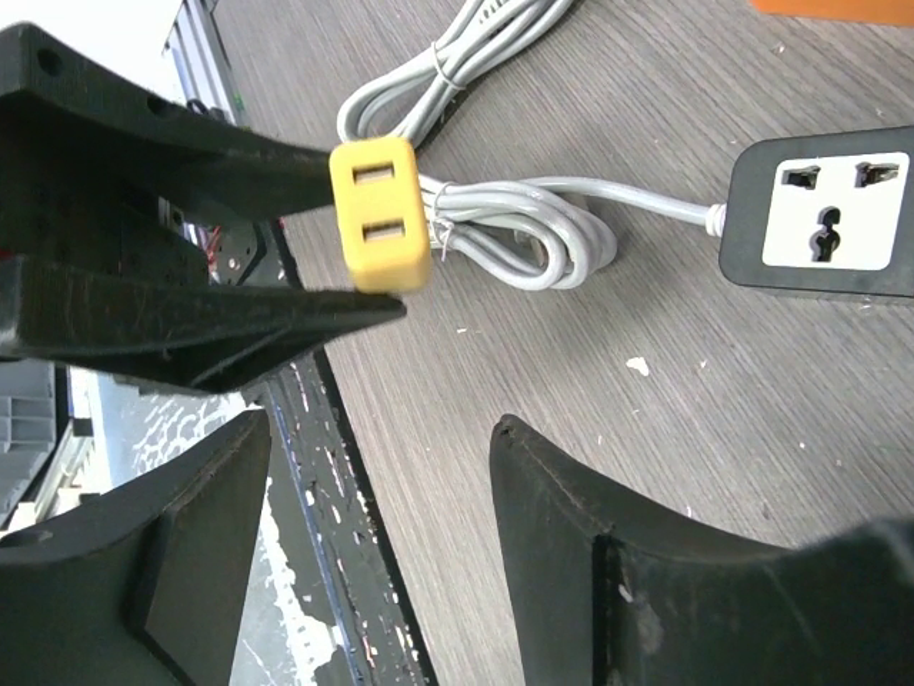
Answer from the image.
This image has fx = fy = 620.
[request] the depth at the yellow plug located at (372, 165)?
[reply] 182mm
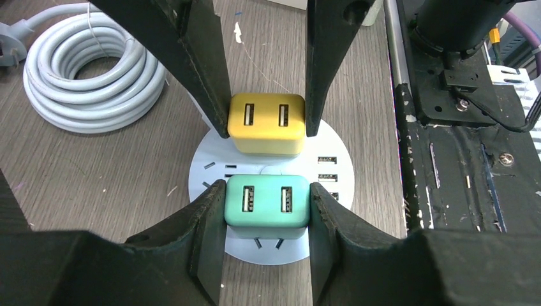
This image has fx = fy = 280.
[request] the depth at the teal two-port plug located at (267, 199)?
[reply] 129mm
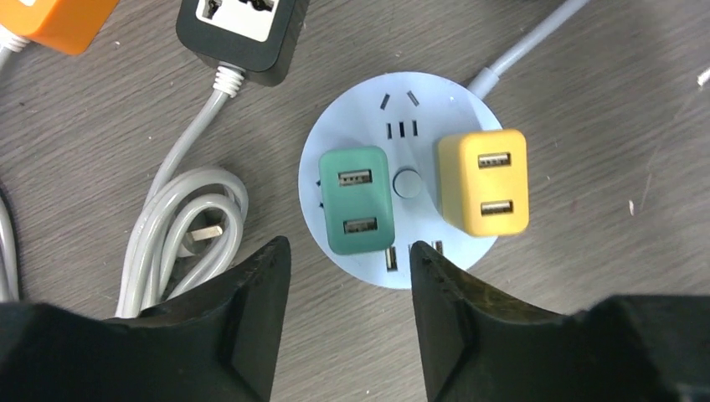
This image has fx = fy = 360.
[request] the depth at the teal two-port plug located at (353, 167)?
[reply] 132mm
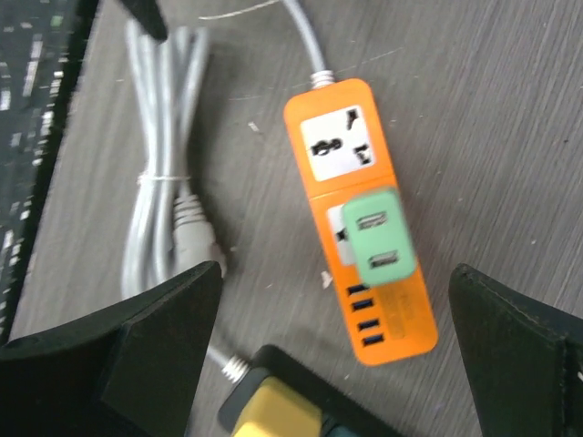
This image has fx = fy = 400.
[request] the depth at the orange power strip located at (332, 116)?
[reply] 211mm
